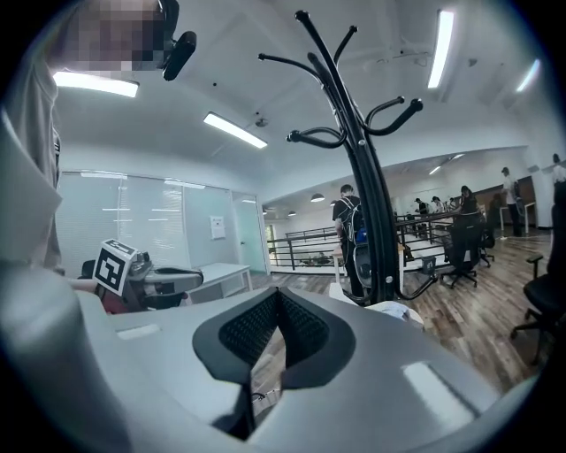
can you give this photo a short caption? a fisheye view of a bright, open office with wood-look floors and several people in the background.
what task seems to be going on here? it looks like the gripper is being held up in front of a coat stand, but it isn't clear what it's about to do.
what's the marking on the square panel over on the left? a black and white fiducial-style pattern
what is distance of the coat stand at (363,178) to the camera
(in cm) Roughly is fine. In this image, the depth of the coat stand at (363,178) is roughly 21 centimetres.
